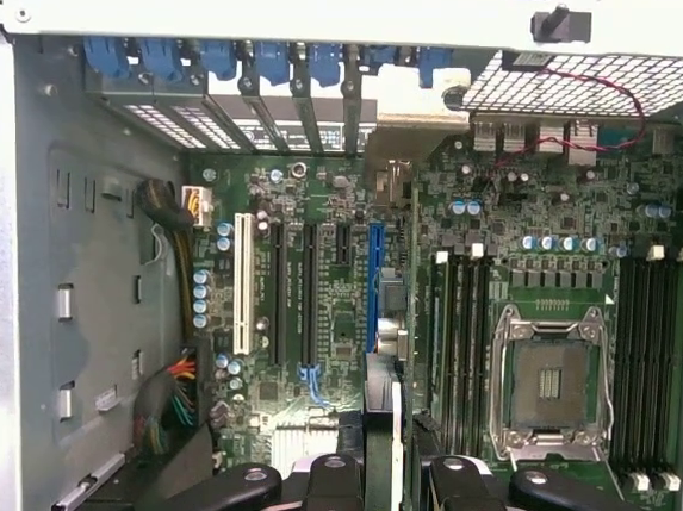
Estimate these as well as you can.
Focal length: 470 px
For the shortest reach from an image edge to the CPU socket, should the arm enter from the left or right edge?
right
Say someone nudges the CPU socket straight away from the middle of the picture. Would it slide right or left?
right
